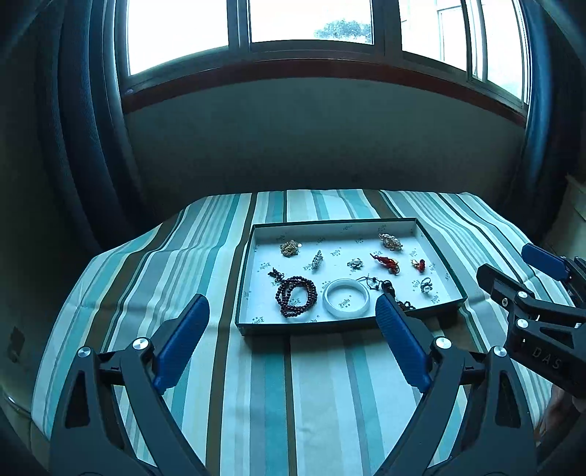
Between the striped cloth at pixel (147, 278) and the tray at pixel (242, 289), the greater distance from the camera belongs to the striped cloth.
Relative to the point at (222, 360), the point at (199, 173) is further back by 545 millimeters.
A string stretched from the striped cloth at pixel (147, 278) to the tray at pixel (242, 289) would measure 210 millimeters.
Of the point at (246, 285) and the point at (429, 199), the one in front from the camera's view is the point at (246, 285).
Measured in 3D, the distance from the point at (222, 360) to the point at (246, 285) is 116 millimeters.
Behind the point at (140, 276), at a greater camera distance, sits the point at (138, 140), by 315 millimeters.
Taking depth into account, the point at (429, 199) and the point at (199, 173) are 808 millimeters apart.
